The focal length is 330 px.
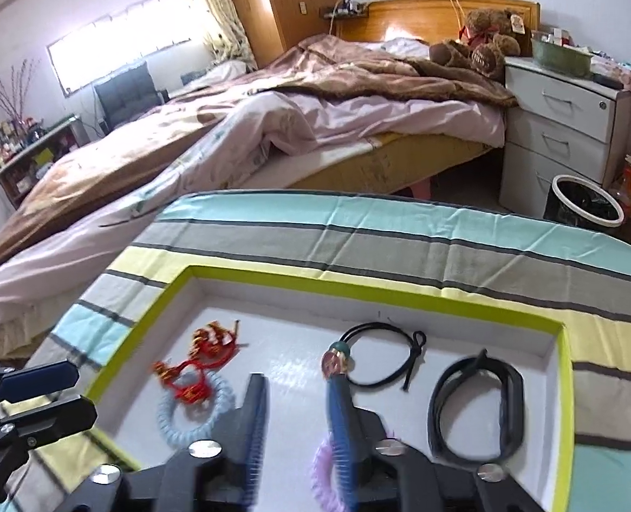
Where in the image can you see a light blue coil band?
[189, 409]

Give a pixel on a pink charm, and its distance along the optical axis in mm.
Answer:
(333, 362), 187 mm

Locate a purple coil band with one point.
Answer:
[325, 480]

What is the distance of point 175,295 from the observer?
0.822 feet

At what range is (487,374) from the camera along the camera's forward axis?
0.173 m

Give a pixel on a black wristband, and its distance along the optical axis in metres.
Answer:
(476, 409), 0.158 metres

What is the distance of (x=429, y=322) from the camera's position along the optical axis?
198 millimetres

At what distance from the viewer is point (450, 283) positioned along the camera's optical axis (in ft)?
0.781

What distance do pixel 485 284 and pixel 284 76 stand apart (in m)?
1.734

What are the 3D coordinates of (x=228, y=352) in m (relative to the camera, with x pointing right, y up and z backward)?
(-0.060, -0.066, -0.217)

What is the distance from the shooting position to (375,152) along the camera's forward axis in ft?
2.685

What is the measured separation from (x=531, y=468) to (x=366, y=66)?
49.38 inches

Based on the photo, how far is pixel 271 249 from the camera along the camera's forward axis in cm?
30.9

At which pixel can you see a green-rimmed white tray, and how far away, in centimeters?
[297, 335], 22.3 centimeters

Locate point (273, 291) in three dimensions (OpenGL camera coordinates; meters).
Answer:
(-0.031, -0.026, -0.241)

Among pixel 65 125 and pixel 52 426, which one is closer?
pixel 52 426

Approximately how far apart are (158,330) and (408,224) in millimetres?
234

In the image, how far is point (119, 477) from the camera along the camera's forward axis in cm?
5.6

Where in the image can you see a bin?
(582,207)

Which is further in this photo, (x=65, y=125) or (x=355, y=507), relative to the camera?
(x=65, y=125)

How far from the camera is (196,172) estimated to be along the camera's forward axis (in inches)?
24.00

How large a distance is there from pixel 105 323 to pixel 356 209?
10.73 inches

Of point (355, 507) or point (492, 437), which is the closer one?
point (355, 507)
